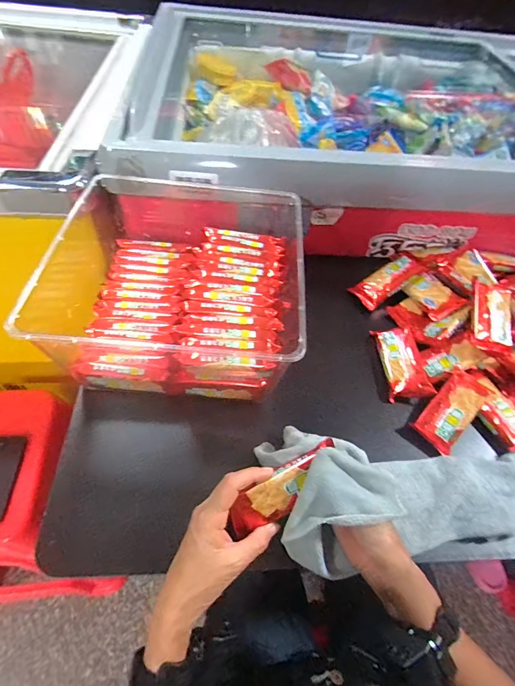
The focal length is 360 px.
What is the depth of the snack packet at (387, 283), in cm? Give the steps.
Edge pixels: (361, 303), (416, 258)
Actual size ~ 12.0 cm
Size in the image = sqrt((416 - 361)**2 + (303 - 258)**2) = 71 px
Distance = focal length * actual size / size in the image = 360 * 12.0 / 71 = 60.8 cm
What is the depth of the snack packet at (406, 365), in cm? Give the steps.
Edge pixels: (396, 328), (417, 399)
Actual size ~ 10.7 cm
Size in the image = sqrt((417 - 396)**2 + (399 - 328)**2) = 74 px
Distance = focal length * actual size / size in the image = 360 * 10.7 / 74 = 52.1 cm
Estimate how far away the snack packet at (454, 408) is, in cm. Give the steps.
Edge pixels: (475, 378), (426, 441)
Actual size ~ 10.6 cm
Size in the image = sqrt((475 - 426)**2 + (441 - 378)**2) = 80 px
Distance = focal length * actual size / size in the image = 360 * 10.6 / 80 = 47.7 cm
